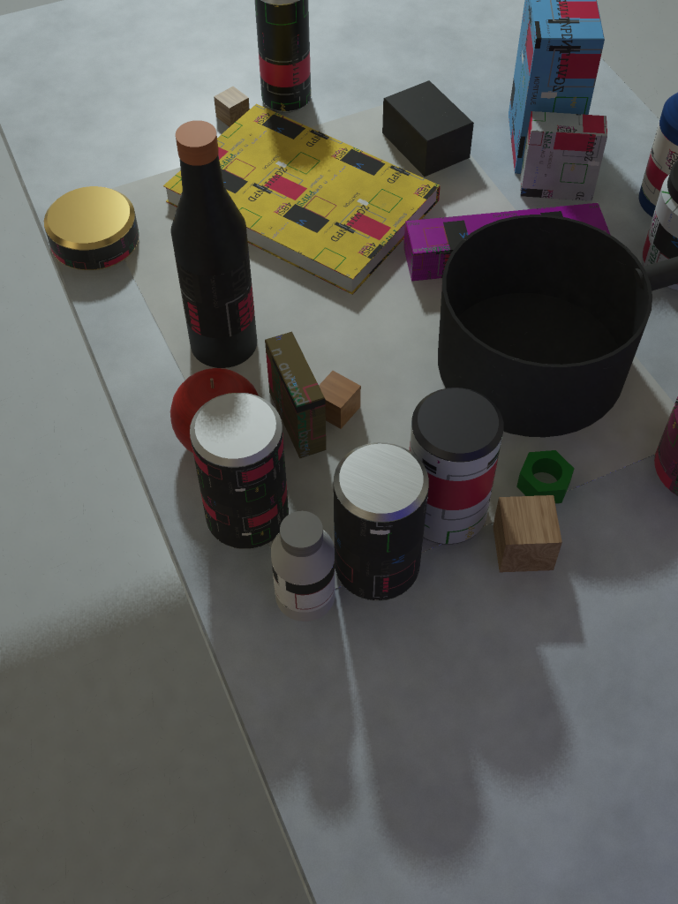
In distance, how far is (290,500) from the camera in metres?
0.91

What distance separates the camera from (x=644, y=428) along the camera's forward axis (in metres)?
0.94

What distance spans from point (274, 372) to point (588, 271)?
0.973 feet

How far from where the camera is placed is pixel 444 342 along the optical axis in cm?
93.6

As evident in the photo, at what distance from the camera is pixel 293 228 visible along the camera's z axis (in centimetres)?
105.7

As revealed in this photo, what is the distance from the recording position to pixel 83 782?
148.1cm

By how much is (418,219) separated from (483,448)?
14.92 inches

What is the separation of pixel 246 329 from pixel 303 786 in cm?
39.0

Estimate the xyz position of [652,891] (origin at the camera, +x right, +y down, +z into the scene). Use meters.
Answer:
(0.205, 0.287, 0.729)

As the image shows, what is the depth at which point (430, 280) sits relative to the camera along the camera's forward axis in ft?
3.43

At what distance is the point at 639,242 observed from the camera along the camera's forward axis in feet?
3.52

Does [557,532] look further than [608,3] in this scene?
No

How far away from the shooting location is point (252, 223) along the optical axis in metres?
1.06

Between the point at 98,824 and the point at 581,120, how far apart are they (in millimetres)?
1040

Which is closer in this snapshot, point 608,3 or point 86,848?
point 86,848

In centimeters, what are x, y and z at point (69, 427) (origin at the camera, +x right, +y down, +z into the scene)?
(-43.9, -4.0, 182.0)

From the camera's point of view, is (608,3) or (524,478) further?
(608,3)
